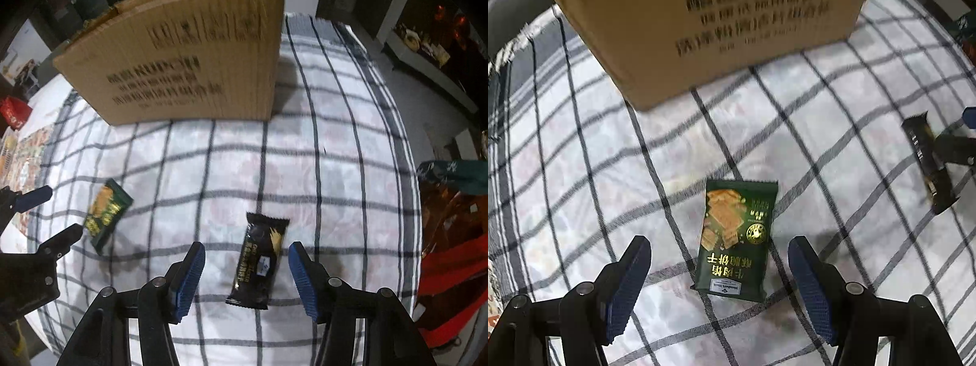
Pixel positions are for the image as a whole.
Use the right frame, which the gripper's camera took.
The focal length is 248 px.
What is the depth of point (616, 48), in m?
0.13
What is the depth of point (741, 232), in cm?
16.7
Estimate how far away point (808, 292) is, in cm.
8.9
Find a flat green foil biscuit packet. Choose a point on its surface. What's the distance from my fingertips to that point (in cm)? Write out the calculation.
Where the fingertips would meet: pixel (719, 240), depth ≈ 13.1 cm
Flat green foil biscuit packet: pixel (736, 241), depth ≈ 16.5 cm
Ahead = object depth - fingertip depth = 16.5 - 13.1 = 3.4 cm
Right of the fingertips ≈ 1.2 cm
Down from the fingertips ≈ 1.0 cm
Distance = √(ahead² + right² + down²) = √(3.4² + 1.2² + 1.0²) = 3.7 cm
